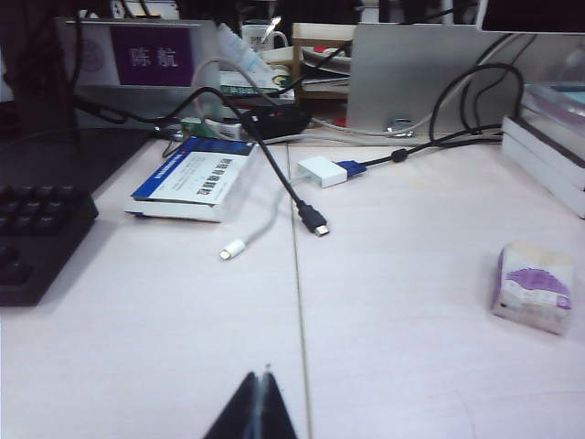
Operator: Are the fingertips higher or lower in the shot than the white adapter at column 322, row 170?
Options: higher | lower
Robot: lower
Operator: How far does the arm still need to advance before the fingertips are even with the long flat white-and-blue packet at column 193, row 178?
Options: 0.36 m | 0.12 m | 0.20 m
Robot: 0.36 m
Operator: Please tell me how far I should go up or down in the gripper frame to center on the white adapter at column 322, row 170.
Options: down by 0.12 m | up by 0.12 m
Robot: down by 0.12 m
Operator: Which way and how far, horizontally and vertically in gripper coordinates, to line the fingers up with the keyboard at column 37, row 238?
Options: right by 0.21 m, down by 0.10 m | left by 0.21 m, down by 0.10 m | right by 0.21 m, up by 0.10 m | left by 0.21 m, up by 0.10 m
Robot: left by 0.21 m, down by 0.10 m
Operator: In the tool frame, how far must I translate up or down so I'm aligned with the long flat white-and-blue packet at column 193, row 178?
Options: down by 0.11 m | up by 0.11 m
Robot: down by 0.11 m
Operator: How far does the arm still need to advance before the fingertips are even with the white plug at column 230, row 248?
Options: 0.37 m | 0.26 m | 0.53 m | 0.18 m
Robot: 0.26 m
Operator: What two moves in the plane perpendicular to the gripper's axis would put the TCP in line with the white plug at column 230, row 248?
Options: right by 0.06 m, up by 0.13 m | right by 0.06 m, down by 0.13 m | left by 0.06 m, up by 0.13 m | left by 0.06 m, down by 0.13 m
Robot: left by 0.06 m, down by 0.13 m
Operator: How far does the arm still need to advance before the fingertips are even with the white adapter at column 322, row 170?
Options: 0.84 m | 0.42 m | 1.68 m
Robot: 0.42 m
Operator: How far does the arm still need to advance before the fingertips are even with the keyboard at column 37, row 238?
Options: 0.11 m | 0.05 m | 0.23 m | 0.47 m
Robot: 0.23 m
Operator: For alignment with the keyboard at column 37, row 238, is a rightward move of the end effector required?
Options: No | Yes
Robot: No
